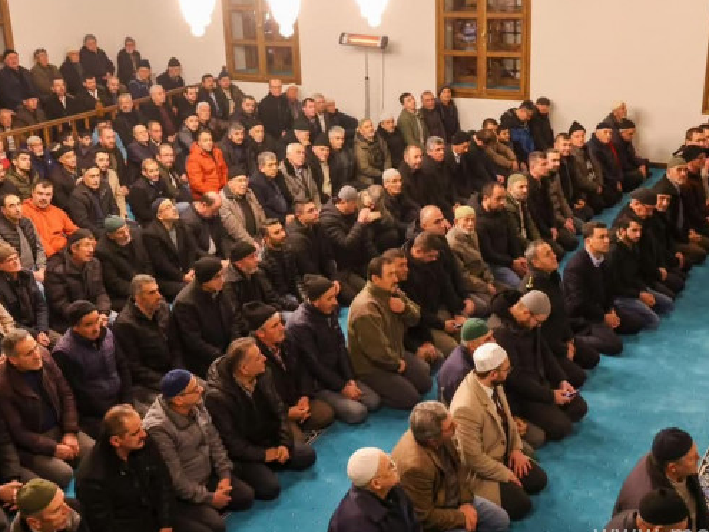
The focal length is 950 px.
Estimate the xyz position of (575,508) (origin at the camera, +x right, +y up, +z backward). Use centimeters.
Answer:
(118, -130, -512)

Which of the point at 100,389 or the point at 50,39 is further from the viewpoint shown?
the point at 50,39

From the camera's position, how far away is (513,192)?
827 centimetres

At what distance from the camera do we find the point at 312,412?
233 inches

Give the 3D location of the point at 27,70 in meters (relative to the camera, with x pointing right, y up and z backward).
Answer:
(-4.27, 2.55, -12.42)

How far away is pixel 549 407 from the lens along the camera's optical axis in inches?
230

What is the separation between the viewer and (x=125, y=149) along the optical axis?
11.2m

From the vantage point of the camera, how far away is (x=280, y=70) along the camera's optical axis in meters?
13.6

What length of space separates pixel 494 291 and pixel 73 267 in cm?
323

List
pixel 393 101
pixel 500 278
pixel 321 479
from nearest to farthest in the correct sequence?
pixel 321 479
pixel 500 278
pixel 393 101

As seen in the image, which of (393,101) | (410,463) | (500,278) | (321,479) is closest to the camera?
(410,463)

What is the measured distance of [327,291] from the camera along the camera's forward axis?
5811 mm

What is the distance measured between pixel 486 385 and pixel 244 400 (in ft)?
4.31

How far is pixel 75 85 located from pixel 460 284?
7.91m

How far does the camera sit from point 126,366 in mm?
5754

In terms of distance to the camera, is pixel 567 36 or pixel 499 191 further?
pixel 567 36

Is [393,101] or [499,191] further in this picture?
[393,101]

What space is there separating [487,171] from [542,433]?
5.09m

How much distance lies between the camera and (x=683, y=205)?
8.67 meters

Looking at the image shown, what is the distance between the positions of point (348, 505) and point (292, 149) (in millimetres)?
5989

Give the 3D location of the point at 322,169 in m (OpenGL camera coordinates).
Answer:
(-0.34, 1.02, -10.12)

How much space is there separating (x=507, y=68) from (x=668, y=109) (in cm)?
211

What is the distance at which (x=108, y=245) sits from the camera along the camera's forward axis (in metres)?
7.18
